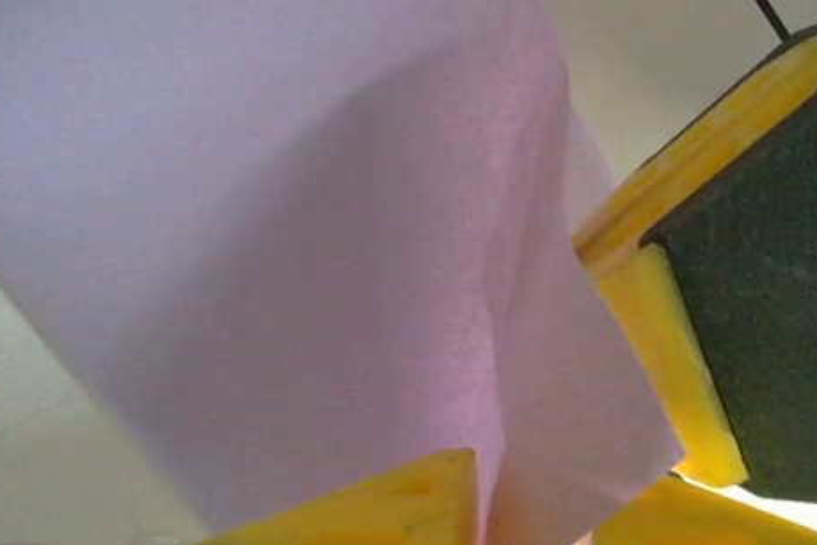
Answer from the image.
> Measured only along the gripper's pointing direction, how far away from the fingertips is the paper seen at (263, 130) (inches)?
1.7 in
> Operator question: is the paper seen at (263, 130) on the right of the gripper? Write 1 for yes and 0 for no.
0
